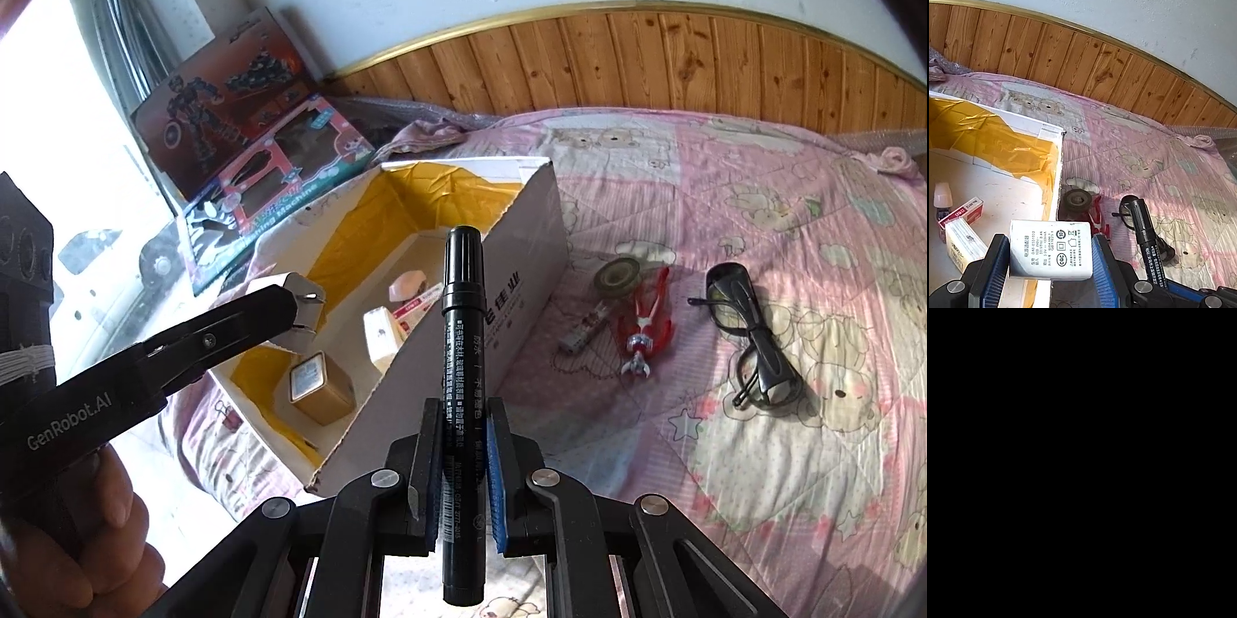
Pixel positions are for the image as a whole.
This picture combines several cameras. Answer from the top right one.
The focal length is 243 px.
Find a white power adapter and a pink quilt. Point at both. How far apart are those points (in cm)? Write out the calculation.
White power adapter: at (1050, 248), depth ≈ 11.6 cm
Pink quilt: at (1187, 179), depth ≈ 62.1 cm
Offset across the image ≈ 40.1 cm
Depth offset = 62.1 - 11.6 = 50.5 cm
Straight-line distance = √(offset across the image² + depth offset²) = √(40.1² + 50.5²) = 64.5 cm
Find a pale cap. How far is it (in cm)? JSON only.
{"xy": [941, 197], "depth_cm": 29.5}
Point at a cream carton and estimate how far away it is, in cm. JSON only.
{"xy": [964, 244], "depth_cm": 22.7}
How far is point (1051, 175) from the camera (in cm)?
34.3
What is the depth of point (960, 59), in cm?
63.9
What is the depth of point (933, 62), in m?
0.595
